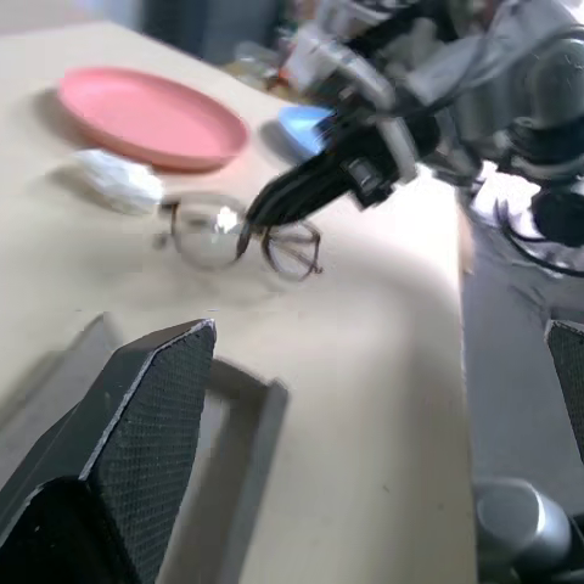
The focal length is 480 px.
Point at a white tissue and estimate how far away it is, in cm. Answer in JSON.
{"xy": [130, 187], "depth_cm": 37.6}
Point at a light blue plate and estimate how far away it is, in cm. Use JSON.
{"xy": [301, 121], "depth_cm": 66.8}
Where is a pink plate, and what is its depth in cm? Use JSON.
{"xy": [140, 102], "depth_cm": 53.2}
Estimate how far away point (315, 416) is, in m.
0.30
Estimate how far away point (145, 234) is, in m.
0.37
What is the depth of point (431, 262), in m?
0.52
